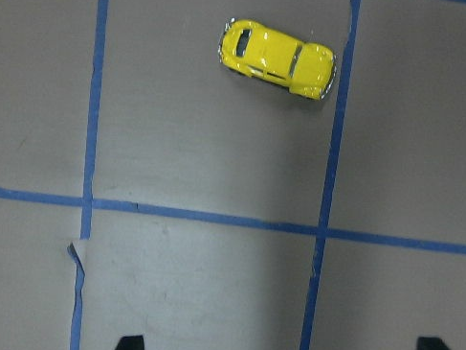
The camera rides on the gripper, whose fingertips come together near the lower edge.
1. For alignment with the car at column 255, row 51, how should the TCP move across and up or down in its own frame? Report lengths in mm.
It's 3 mm to the left and 152 mm up.
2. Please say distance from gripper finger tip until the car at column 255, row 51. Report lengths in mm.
About 302 mm from the car at column 255, row 51.
